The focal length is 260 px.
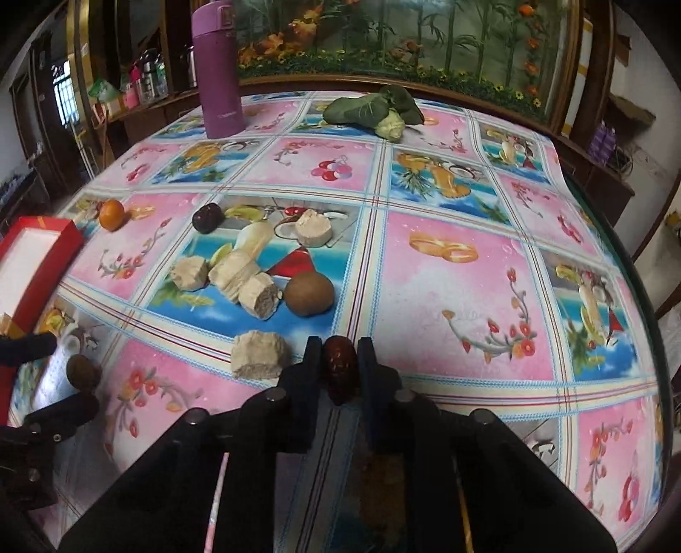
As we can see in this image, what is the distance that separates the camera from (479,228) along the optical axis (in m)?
0.196

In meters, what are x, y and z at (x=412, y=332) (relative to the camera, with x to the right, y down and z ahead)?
(0.040, 0.028, 0.136)

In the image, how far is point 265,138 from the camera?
31.1cm

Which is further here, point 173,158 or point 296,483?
point 173,158

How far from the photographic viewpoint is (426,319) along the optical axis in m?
0.141

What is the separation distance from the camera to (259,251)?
0.172 metres

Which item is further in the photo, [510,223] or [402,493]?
[510,223]

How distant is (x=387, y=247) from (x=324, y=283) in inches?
2.51

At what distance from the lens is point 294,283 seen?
13.1 centimetres

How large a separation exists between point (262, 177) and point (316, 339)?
186mm

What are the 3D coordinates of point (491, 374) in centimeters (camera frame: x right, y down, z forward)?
(8.4, 5.1, 11.9)

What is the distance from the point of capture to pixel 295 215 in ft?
0.637

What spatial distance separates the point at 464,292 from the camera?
0.154 m

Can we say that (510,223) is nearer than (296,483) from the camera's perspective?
No

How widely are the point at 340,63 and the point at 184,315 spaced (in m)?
1.262

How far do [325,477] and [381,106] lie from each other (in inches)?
14.64

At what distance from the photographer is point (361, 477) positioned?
89 millimetres

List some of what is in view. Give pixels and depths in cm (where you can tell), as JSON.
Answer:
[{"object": "beige chunk", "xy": [260, 355], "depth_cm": 10.4}, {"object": "dark red date", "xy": [338, 366], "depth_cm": 10.9}, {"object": "orange", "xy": [112, 215]}, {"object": "dark plum", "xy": [207, 218], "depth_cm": 17.8}, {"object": "tall purple flask", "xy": [217, 68]}, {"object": "brown round fruit", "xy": [309, 292], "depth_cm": 12.9}]
